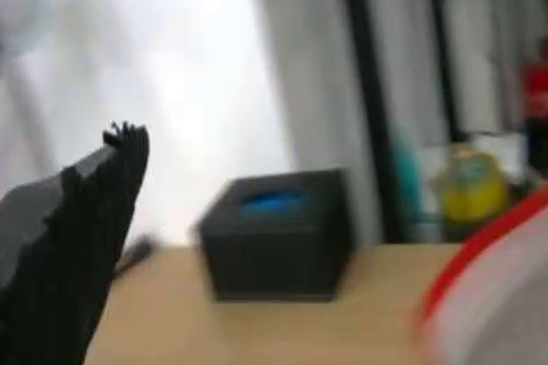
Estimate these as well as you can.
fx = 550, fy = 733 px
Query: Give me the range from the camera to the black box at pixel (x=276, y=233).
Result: 28.5 inches
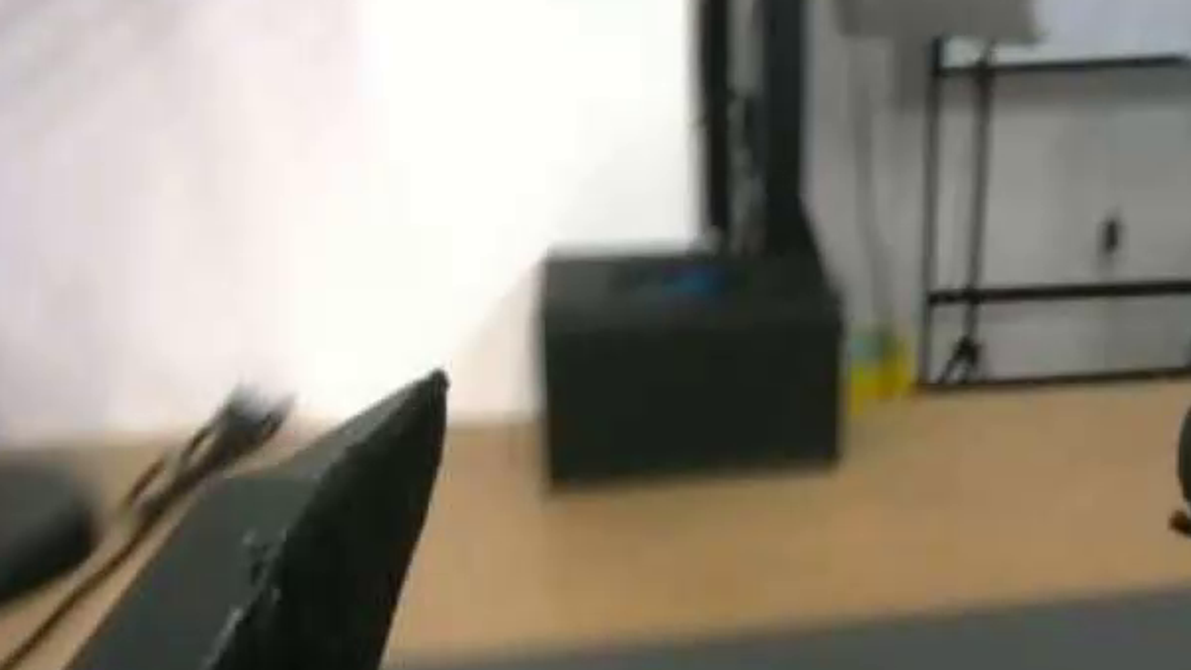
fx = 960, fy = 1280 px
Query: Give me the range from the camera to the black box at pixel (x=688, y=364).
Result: 24.6 inches
